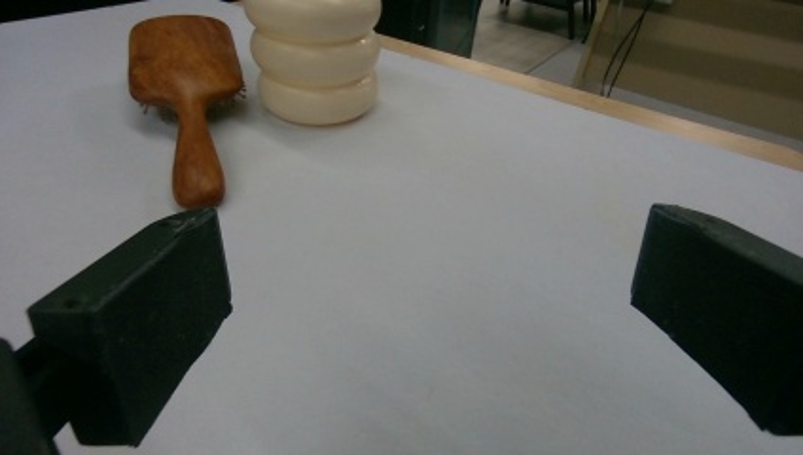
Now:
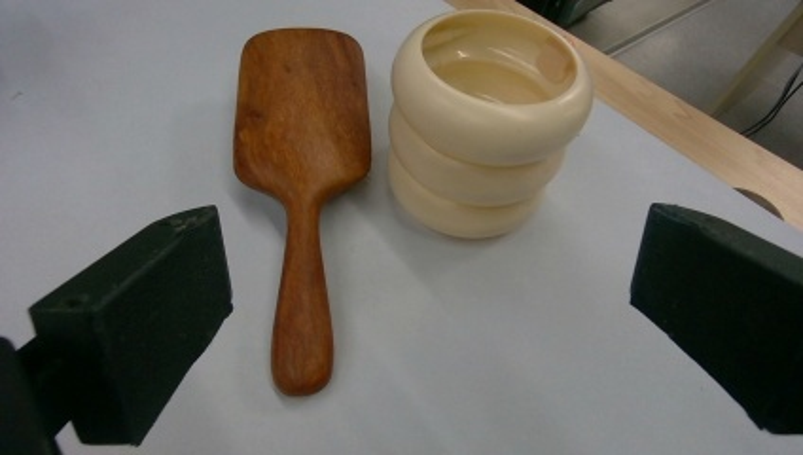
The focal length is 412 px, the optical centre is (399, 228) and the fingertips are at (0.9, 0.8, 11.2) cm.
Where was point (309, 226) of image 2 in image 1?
[195, 112]
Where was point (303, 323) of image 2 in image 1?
[196, 158]
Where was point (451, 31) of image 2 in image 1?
out of view
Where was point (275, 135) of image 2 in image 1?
[162, 66]
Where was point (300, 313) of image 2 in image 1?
[193, 154]
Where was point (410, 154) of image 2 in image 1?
[271, 62]
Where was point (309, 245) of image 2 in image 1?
[196, 122]
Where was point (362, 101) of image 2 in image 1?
[231, 49]
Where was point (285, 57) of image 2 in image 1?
[165, 28]
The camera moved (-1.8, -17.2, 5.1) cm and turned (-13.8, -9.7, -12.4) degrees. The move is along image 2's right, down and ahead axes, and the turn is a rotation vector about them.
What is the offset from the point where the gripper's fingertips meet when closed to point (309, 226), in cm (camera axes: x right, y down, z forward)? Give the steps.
Same point in image 1: (195, 112)
Lens distortion: small
Without the rotation = (195, 112) rotated by (13.8, 9.7, 12.4) degrees = (299, -30)
Shift in y = -30 - 226 = -256 px
Pixels from centre = -30 - 228 = -258 px
Depth = (focal length * move down - pixels from centre * move ahead) / shift = (412 * (-17.2) - (-258) * 5.1) / (-256) = (-7086.4 - (-1315.8)) / (-256) = -5770.6 / (-256) = 22.5 cm
Right of the camera = (x - centre x) * depth / focal length = (309 - 399) * 22.5 / 412 = -4.9 cm
Down from the camera = (y - centre y) * depth / focal length = (226 - 228) * 22.5 / 412 = -0.1 cm
From the fingertips = (right, down, depth) - fingertips = (-4.9, -0.1, 22.5) - (0.9, 0.8, 11.2) = (-5.8, -0.9, 11.3) cm
Between the fingers? no
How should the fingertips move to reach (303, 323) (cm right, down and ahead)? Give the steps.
Same point in image 1: (196, 158)
Lens distortion: small
Without the rotation = (196, 158) rotated by (13.8, 9.7, 12.4) degrees = (294, 21)
Shift in y = 21 - 323 = -302 px
Pixels from centre = 21 - 228 = -207 px
Depth = (focal length * move down - pixels from centre * move ahead) / shift = (412 * (-17.2) - (-207) * 5.1) / (-302) = (-7086.4 - (-1055.7)) / (-302) = -6030.7 / (-302) = 20.0 cm
Right of the camera = (x - centre x) * depth / focal length = (303 - 399) * 20.0 / 412 = -4.7 cm
Down from the camera = (y - centre y) * depth / focal length = (323 - 228) * 20.0 / 412 = 4.6 cm
From the fingertips = (right, down, depth) - fingertips = (-4.7, 4.6, 20.0) - (0.9, 0.8, 11.2) = (-5.6, 3.8, 8.8) cm
Between the fingers? no
